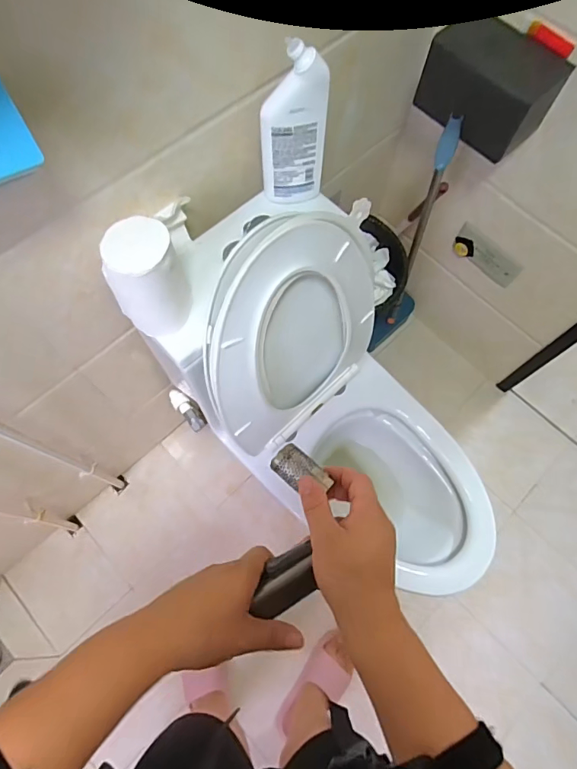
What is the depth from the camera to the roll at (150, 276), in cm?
59.0
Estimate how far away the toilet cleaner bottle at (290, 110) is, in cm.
63.0
